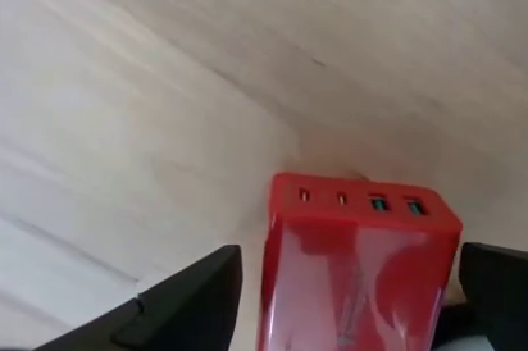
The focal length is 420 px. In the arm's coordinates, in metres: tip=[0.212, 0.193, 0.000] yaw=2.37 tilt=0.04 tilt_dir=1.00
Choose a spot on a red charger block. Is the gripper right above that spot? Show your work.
Red charger block: at (350, 290)
Going straight down, the gripper lands at: (357, 262)
Gap right in the picture ≈ -0.003 m
Gap up in the picture ≈ 0.000 m
Picture right, in the arm's axes = (cos(yaw), sin(yaw)) = (cos(2.37), sin(2.37)) = (-0.717, 0.697)
Picture up, in the arm's axes = (-sin(yaw), cos(yaw)) = (-0.697, -0.717)
Move = gap right × picture right + gap up × picture up = -0.003 × (-0.717, 0.697) + 0.000 × (-0.697, -0.717) = (0.002, -0.002) m
Goal = tip + move = (0.212, 0.193) + (0.002, -0.002) = (0.214, 0.191) m
Distance to move = √(0.002² + (-0.002)²) = 0.003 m
Lined up (within 0.02 m)? 0.003 < 0.02, so yes
